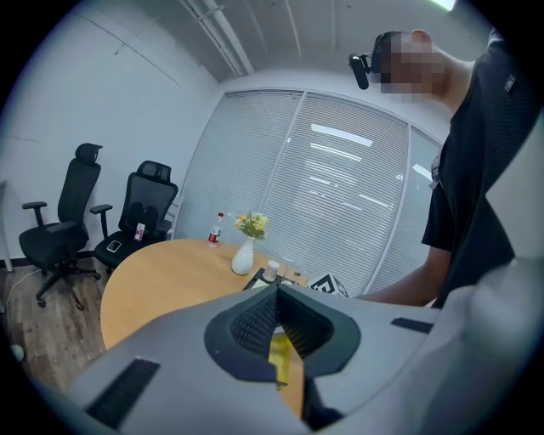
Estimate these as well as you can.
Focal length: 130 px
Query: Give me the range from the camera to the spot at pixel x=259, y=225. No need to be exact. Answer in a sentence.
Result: The scene depth at the spot at pixel x=259, y=225 is 619 millimeters.
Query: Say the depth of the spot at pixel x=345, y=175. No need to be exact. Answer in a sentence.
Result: Along the camera's viewing axis, the spot at pixel x=345, y=175 is 927 millimeters out.
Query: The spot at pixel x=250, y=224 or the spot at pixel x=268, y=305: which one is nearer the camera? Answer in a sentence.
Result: Comparing the spot at pixel x=250, y=224 and the spot at pixel x=268, y=305, the smaller distance from the camera belongs to the spot at pixel x=268, y=305.
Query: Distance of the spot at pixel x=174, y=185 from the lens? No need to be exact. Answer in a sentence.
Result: The spot at pixel x=174, y=185 is at a depth of 1069 millimeters.
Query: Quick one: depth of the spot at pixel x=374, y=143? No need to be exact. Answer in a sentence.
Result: The distance between the lens and the spot at pixel x=374, y=143 is 848 millimeters.
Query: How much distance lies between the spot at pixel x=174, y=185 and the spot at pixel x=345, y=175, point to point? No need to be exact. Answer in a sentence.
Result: A straight line from the spot at pixel x=174, y=185 to the spot at pixel x=345, y=175 would be 1563 millimeters long.
